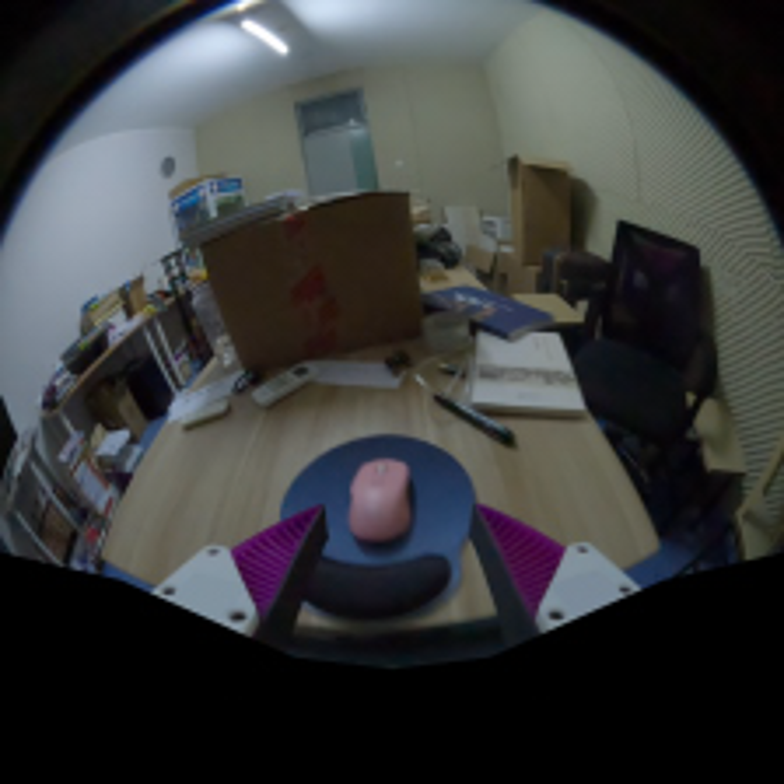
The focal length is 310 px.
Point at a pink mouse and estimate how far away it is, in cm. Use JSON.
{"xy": [379, 509], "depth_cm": 28.7}
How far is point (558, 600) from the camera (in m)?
0.06
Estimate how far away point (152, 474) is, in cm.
41.5
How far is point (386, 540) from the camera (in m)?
0.29
